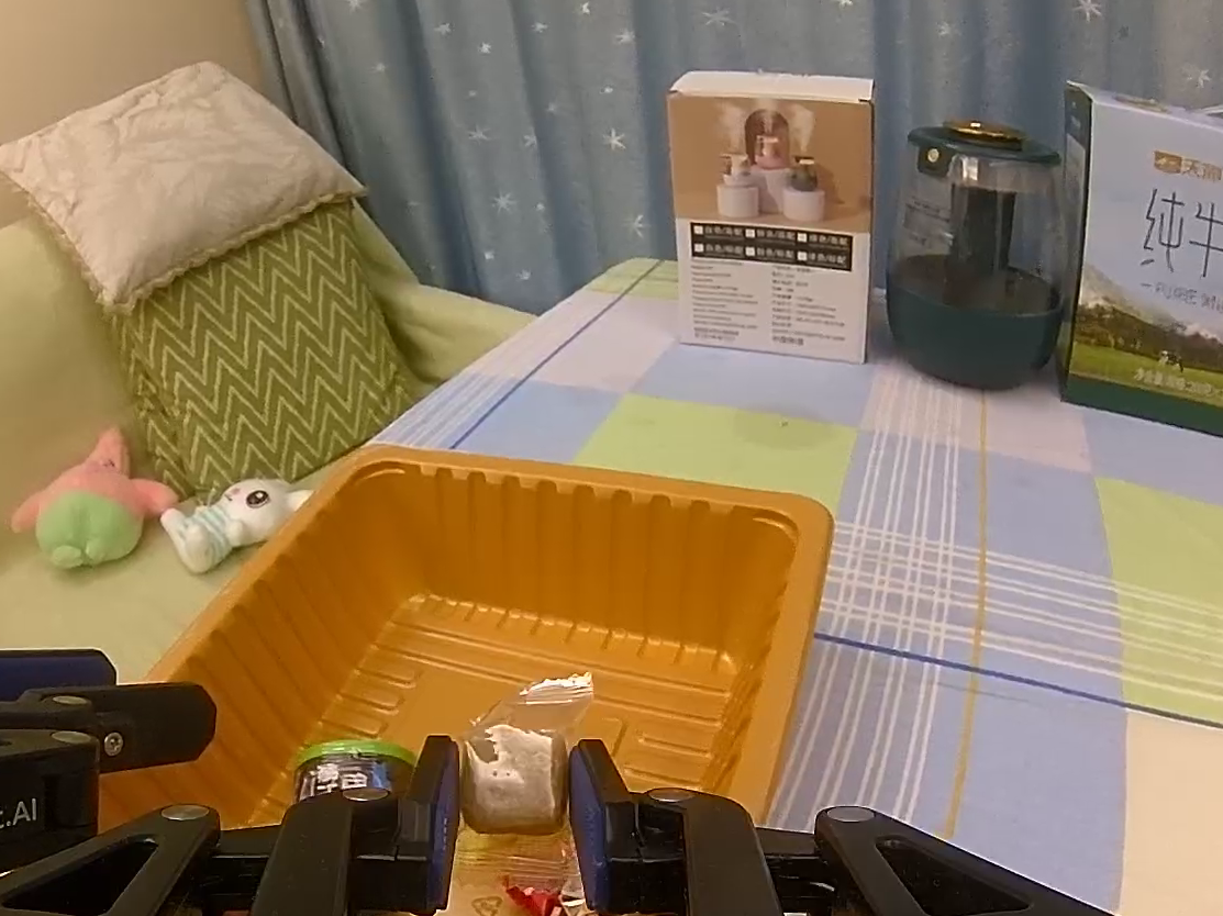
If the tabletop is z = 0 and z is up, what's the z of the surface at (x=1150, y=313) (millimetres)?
It's 72 millimetres up.
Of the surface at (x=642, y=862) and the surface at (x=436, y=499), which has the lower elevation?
It's the surface at (x=436, y=499).
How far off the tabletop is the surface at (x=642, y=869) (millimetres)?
It's 161 millimetres up.
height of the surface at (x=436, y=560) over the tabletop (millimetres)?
It's 21 millimetres up.
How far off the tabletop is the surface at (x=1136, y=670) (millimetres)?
Its height is 0 millimetres.
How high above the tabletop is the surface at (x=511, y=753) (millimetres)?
Its height is 141 millimetres.
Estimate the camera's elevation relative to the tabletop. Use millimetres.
The camera is at 251 millimetres.
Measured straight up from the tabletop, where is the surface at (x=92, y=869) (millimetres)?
Its height is 186 millimetres.
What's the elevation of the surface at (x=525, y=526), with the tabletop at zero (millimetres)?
Its height is 44 millimetres.
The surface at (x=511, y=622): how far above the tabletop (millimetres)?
Its height is 0 millimetres.
